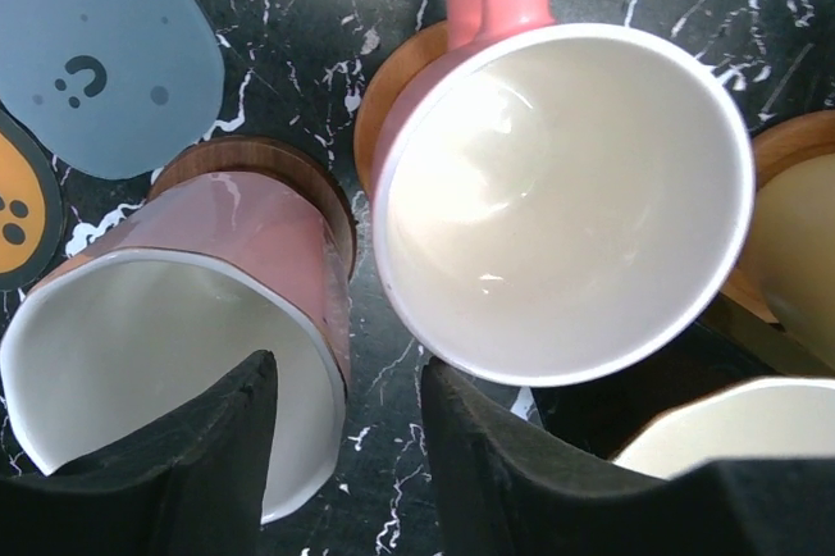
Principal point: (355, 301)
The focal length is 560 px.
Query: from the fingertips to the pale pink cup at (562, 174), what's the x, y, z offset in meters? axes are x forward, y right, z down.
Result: (0.036, 0.072, -0.060)
